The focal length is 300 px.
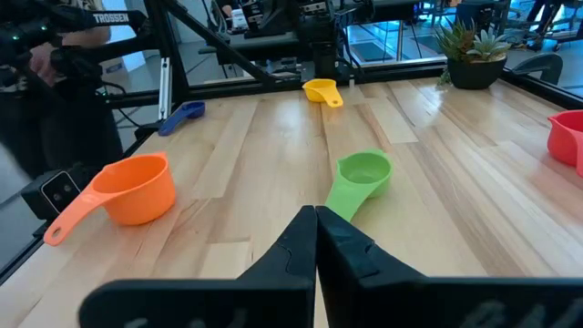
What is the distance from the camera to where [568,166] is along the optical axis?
0.345m

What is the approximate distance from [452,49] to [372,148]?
0.320 metres

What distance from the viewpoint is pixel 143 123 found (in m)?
0.628

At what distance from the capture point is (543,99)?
50.7 cm

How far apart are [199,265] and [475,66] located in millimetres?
593

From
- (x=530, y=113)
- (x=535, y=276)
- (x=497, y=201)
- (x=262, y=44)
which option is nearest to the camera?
(x=535, y=276)

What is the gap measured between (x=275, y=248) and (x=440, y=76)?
2.395 feet

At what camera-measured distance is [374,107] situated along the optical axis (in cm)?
55.7

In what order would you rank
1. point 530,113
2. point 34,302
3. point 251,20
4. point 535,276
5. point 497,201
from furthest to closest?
point 251,20 > point 530,113 > point 497,201 > point 34,302 > point 535,276

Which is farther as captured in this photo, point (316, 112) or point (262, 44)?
point (262, 44)

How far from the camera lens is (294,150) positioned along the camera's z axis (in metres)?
0.449

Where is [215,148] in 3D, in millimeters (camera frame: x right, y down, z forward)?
(-120, -29, 482)

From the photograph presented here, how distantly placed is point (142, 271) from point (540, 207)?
39.4 centimetres

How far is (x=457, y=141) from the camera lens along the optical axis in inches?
16.50

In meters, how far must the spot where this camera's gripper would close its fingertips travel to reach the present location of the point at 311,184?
0.261

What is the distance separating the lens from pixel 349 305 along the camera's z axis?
2.65 inches

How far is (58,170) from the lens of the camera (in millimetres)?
379

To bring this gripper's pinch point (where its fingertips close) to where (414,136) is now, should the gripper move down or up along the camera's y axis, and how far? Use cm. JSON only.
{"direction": "up", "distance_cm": 6.3}

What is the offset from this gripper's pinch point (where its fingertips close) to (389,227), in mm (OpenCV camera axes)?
(88, 42, 184)

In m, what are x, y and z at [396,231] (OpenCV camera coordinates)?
(0.104, 0.064, 0.288)

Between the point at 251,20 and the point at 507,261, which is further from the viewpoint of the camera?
the point at 251,20

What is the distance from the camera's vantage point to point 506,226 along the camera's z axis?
27.9cm

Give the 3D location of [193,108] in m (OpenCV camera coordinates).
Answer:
(-0.201, -0.119, 0.622)

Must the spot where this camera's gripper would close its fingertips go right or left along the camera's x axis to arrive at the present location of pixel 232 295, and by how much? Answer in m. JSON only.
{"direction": "left", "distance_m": 0.017}

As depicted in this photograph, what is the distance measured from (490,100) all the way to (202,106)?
1.815 ft

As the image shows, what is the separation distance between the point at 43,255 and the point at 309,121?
409mm
